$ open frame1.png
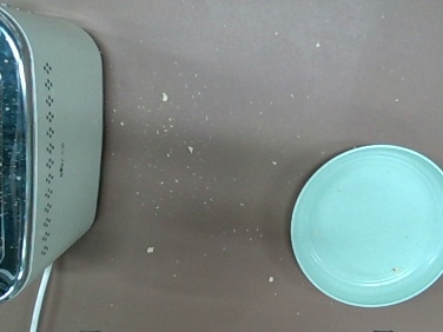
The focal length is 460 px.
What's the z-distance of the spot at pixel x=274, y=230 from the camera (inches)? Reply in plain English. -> The distance from the camera to the spot at pixel x=274, y=230 is 21.5 inches.
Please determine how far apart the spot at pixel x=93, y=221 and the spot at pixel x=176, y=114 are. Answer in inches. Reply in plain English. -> The distance from the spot at pixel x=93, y=221 to the spot at pixel x=176, y=114 is 6.4 inches.
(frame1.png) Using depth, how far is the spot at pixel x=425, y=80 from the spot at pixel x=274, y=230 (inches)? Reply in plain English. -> Between the spot at pixel x=425, y=80 and the spot at pixel x=274, y=230, the distance is 9.7 inches.
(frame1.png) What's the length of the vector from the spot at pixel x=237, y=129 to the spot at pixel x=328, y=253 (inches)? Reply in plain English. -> The 3D distance between the spot at pixel x=237, y=129 and the spot at pixel x=328, y=253 comes to 7.3 inches.
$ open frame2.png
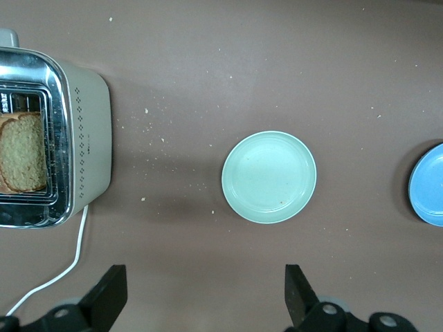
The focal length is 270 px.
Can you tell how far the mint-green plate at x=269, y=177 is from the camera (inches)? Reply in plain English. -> By my estimate, the mint-green plate at x=269, y=177 is 22.5 inches from the camera.
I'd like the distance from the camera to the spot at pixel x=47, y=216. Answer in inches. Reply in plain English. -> The distance between the lens and the spot at pixel x=47, y=216 is 15.1 inches.
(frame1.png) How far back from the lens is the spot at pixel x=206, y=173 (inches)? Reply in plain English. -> Relative to the camera, the spot at pixel x=206, y=173 sits at a depth of 21.2 inches.
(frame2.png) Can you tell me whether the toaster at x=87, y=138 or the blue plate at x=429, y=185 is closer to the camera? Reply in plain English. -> The toaster at x=87, y=138 and the blue plate at x=429, y=185 differ in depth, and the closer of them is the toaster.
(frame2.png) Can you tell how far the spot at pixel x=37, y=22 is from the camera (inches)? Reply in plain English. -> The spot at pixel x=37, y=22 is at a depth of 19.3 inches.
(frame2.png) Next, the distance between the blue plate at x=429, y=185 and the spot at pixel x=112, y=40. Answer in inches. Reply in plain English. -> Measured in 3D, the distance from the blue plate at x=429, y=185 to the spot at pixel x=112, y=40 is 28.8 inches.
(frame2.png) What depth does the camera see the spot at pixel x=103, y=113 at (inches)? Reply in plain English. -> The spot at pixel x=103, y=113 lies at roughly 18.8 inches from the camera.
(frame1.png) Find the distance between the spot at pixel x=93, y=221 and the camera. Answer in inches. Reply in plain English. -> The depth of the spot at pixel x=93, y=221 is 22.1 inches.
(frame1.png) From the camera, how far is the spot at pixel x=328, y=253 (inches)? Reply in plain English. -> The camera depth at the spot at pixel x=328, y=253 is 21.2 inches.
